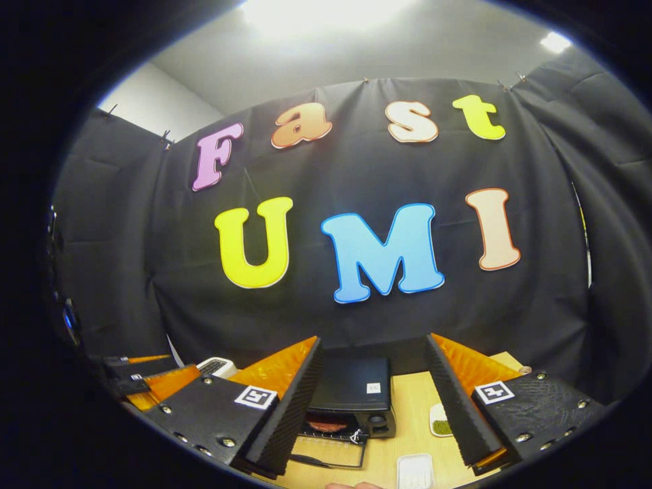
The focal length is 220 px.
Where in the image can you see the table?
(407, 415)

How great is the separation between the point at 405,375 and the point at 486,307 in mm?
381

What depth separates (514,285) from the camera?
51.8cm

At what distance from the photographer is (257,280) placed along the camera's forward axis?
27.45 inches

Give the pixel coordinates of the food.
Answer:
[327, 426]

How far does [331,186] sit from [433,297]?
50.8 centimetres

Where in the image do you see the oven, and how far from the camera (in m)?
(356,387), 0.380 m

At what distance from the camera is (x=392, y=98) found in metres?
0.655

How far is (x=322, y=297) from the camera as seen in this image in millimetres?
652

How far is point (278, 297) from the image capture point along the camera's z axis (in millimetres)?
681

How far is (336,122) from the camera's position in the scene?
0.680 metres

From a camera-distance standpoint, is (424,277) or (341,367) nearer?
(341,367)

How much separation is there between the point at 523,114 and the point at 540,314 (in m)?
0.991

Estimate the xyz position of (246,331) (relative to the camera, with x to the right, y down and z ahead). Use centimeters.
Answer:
(-30.6, 35.1, 70.2)

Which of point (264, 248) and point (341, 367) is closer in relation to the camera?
point (341, 367)

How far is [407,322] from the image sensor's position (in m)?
0.594

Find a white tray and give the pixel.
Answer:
[416,471]

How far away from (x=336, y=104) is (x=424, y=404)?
3.904 ft

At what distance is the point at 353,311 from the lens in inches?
24.84

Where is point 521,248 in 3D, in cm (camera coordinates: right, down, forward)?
(66.1, 1.1, 52.1)
